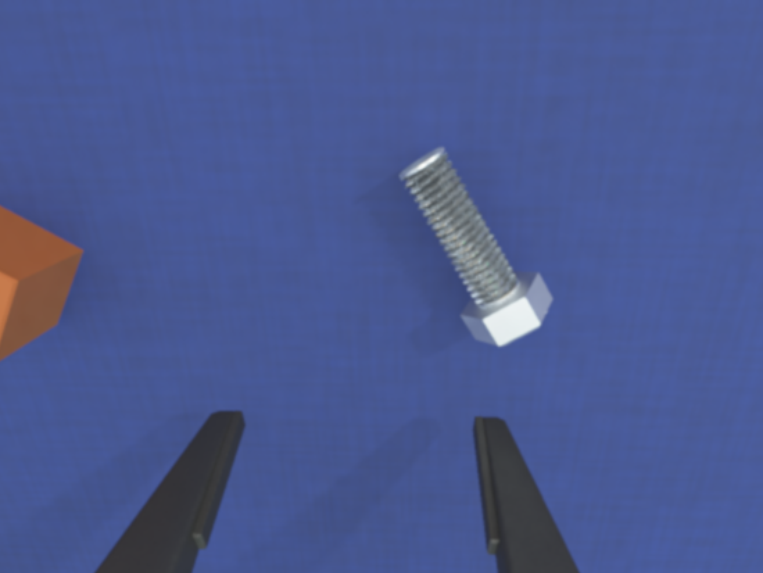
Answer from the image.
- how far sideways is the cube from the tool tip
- 7.4cm to the left
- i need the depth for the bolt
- 11.9cm
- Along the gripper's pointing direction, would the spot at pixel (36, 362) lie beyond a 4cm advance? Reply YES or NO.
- NO
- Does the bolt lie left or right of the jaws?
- right
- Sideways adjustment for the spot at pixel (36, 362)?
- 9.5cm to the left
